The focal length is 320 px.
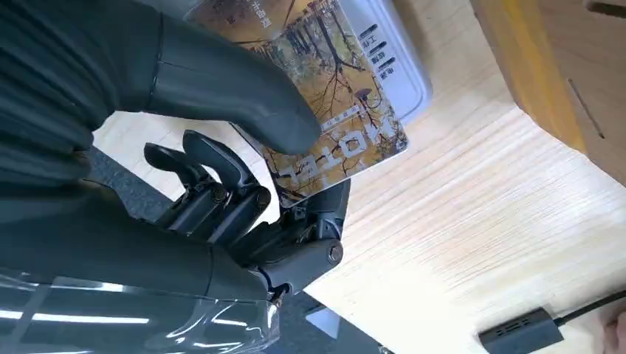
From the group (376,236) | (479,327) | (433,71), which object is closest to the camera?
(433,71)

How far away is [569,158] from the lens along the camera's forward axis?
0.20 meters

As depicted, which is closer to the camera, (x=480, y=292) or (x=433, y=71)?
(x=433, y=71)

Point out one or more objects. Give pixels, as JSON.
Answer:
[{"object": "white card sensor", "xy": [402, 70]}, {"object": "hotel card", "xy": [328, 88]}]

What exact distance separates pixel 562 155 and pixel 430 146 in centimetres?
8.9

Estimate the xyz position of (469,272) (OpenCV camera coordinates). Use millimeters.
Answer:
(130, 78, 265)

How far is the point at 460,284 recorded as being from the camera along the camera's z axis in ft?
0.90

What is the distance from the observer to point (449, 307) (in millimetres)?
295

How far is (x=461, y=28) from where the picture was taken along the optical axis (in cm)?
15.4

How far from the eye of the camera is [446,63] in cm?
16.3

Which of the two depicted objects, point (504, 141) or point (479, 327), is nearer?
point (504, 141)

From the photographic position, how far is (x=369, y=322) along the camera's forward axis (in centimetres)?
30.1

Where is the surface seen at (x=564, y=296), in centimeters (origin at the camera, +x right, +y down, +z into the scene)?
(23.5, 11.0, 29.7)

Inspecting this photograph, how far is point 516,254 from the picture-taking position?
0.25m

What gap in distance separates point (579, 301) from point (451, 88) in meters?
0.28

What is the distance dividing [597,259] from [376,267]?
19.0 cm

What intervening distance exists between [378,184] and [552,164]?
0.11 meters

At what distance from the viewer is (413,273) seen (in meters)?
0.26
